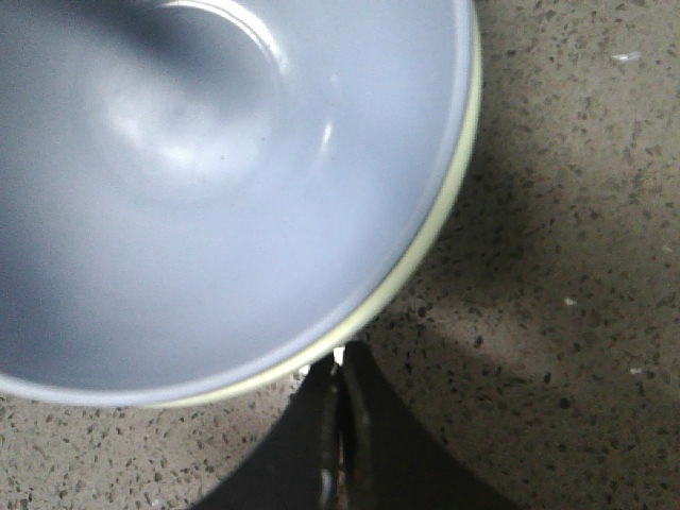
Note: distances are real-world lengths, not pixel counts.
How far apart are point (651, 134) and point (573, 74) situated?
0.028 meters

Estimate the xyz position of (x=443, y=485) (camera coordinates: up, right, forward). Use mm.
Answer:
(-29, 13, 64)

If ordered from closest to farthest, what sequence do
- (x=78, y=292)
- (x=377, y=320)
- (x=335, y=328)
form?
(x=335, y=328) < (x=78, y=292) < (x=377, y=320)

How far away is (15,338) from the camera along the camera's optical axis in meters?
0.119

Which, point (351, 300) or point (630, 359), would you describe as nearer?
point (351, 300)

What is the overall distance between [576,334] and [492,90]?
2.94 inches

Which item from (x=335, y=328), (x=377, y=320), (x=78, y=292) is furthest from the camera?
(x=377, y=320)

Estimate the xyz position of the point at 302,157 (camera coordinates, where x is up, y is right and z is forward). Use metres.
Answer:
(0.025, -0.010, 0.151)

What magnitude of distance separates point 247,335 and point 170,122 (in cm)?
7.7

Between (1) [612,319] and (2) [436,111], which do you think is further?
(1) [612,319]

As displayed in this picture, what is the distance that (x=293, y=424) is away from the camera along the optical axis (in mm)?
81

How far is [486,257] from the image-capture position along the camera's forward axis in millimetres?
153

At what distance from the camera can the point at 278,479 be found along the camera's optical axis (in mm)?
67

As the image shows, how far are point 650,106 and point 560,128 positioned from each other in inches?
0.98

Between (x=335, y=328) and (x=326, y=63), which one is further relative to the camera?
(x=326, y=63)

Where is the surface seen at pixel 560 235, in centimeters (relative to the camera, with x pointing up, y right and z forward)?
(0.2, 6.4, 15.0)

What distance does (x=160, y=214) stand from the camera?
15.5 centimetres

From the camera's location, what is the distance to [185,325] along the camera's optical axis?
0.129 metres

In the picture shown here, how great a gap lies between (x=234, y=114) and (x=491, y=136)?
0.077m

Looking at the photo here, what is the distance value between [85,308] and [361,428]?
0.086 m

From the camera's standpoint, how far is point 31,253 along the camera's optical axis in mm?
137

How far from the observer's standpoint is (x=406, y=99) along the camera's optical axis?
0.120 metres

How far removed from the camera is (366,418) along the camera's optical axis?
0.082 m
